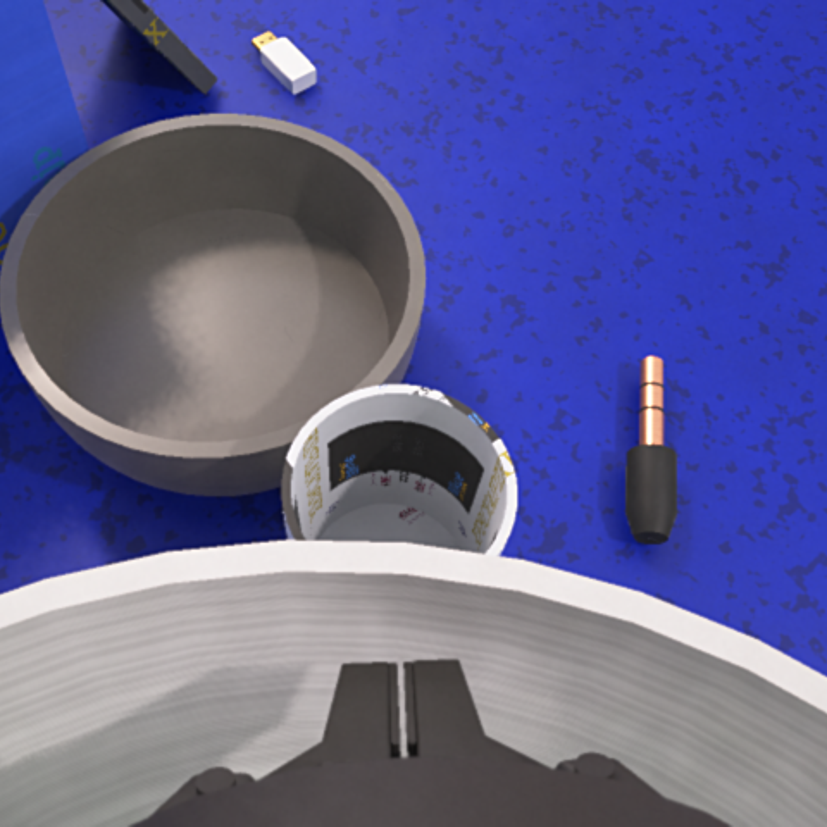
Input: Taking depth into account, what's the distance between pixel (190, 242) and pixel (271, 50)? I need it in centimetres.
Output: 8.4 cm
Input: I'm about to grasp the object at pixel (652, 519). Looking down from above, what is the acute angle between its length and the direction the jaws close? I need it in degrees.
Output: 80 degrees
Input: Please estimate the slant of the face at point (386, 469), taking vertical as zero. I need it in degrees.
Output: 2 degrees
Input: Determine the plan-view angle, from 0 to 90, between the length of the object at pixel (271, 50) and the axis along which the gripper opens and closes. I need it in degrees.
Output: 54 degrees
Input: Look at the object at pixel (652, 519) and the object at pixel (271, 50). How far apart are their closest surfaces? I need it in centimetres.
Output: 14.5 cm
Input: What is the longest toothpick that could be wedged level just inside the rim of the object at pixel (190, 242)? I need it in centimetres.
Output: 9.7 cm
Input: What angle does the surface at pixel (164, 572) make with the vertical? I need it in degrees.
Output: 90 degrees
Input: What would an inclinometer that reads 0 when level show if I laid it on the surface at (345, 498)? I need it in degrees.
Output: 87 degrees
